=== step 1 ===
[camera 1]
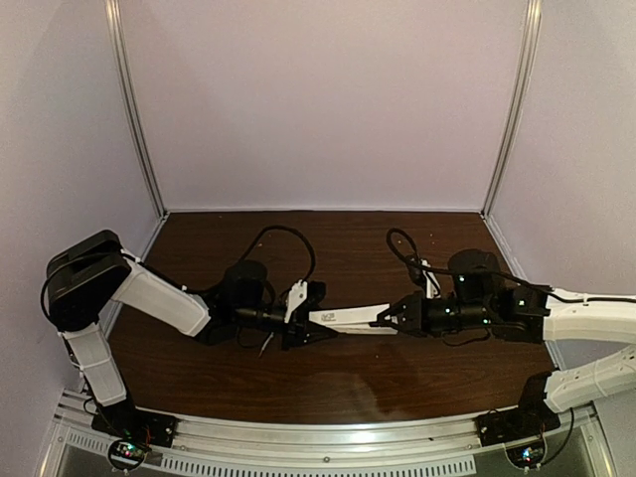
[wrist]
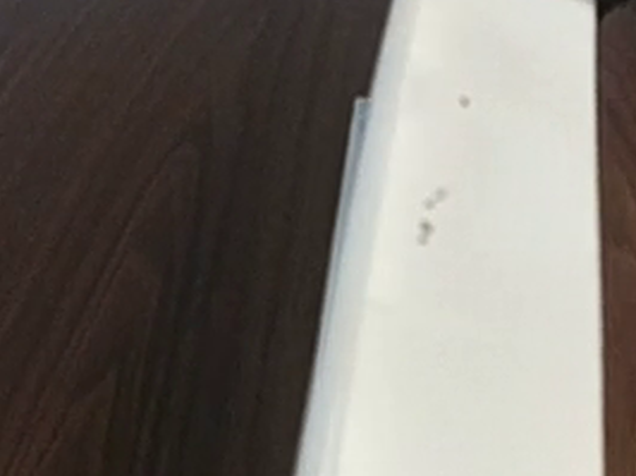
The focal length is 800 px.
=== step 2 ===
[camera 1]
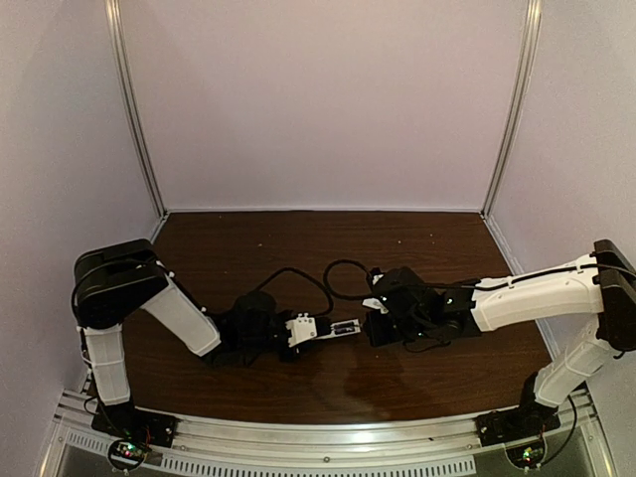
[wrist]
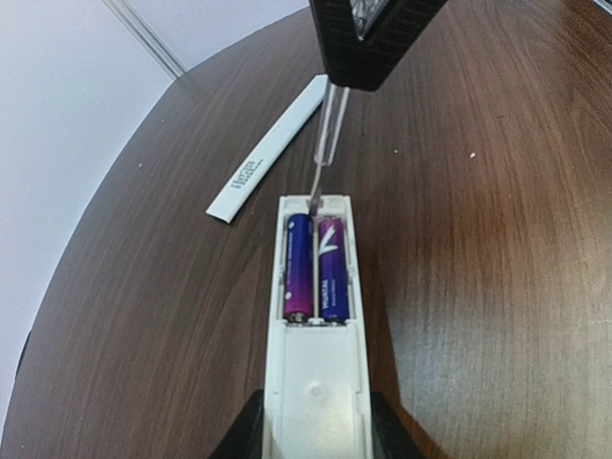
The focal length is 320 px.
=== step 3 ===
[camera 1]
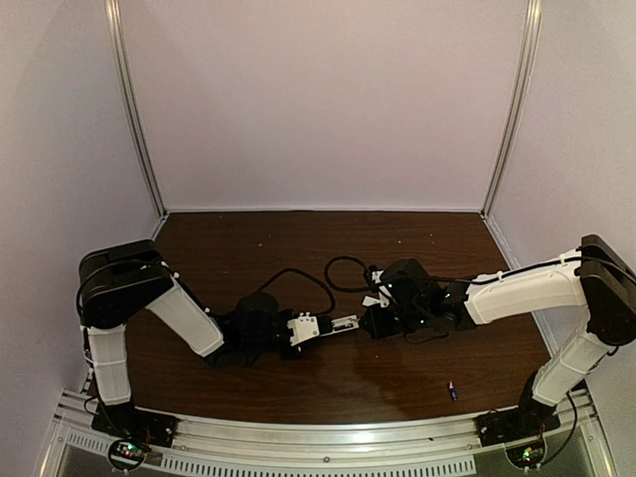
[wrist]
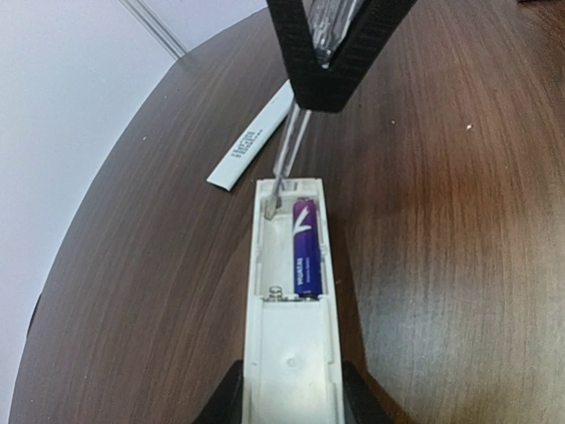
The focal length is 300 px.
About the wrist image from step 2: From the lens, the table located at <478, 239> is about 4.6 in away.
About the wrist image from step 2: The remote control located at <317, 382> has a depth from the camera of 3.2 in.
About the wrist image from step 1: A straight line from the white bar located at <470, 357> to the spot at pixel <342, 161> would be 11.5 in long.
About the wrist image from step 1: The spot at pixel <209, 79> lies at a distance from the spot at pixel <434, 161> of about 14.3 in.
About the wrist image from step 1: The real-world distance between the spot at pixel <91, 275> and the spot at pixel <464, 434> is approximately 10.6 in.
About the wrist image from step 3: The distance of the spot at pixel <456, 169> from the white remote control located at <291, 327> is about 3.8 in.
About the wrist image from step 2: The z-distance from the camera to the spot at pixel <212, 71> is 18.7 in.
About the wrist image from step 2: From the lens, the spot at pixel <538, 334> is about 3.5 in away.
